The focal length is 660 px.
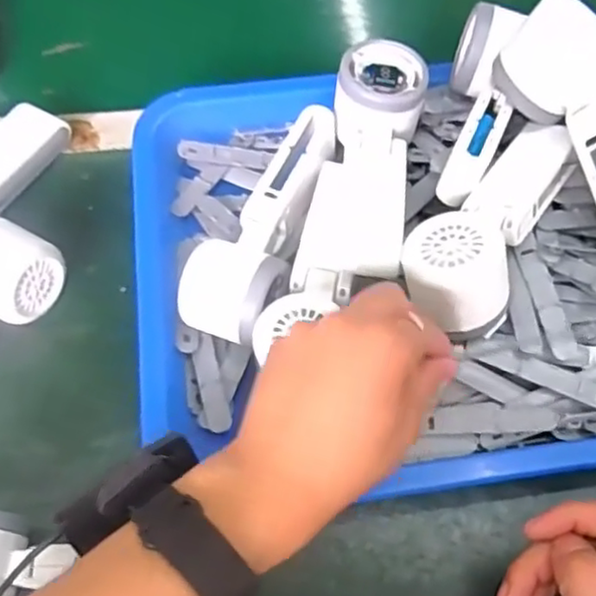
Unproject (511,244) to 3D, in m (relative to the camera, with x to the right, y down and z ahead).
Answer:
(0.130, -0.029, 0.399)

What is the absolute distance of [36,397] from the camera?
0.439m

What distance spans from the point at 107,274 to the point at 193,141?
0.120 metres

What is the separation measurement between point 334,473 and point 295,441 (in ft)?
0.073

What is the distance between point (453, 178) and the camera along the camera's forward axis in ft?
1.369

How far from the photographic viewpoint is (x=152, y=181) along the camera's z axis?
19.25 inches

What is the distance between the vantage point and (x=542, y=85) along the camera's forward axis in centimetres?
42.7

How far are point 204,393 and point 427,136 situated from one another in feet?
0.791

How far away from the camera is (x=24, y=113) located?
53.2 cm

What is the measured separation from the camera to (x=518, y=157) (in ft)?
1.395

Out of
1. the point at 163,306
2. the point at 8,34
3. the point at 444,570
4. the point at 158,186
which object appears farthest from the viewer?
the point at 8,34

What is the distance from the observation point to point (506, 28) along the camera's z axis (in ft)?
1.532

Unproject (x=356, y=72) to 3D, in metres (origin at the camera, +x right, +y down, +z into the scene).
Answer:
(0.040, -0.141, 0.449)

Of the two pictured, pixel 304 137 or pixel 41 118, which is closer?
pixel 304 137

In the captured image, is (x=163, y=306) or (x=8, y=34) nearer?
(x=163, y=306)

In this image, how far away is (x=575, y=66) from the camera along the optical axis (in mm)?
419

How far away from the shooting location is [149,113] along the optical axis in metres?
0.511

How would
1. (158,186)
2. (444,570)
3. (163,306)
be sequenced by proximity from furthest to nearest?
(158,186), (163,306), (444,570)

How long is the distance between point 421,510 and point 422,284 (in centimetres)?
13.8

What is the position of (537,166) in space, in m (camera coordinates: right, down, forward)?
(0.150, -0.078, 0.415)

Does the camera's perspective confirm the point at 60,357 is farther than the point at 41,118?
No

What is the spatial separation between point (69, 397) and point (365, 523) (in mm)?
213

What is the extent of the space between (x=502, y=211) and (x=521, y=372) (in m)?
0.096
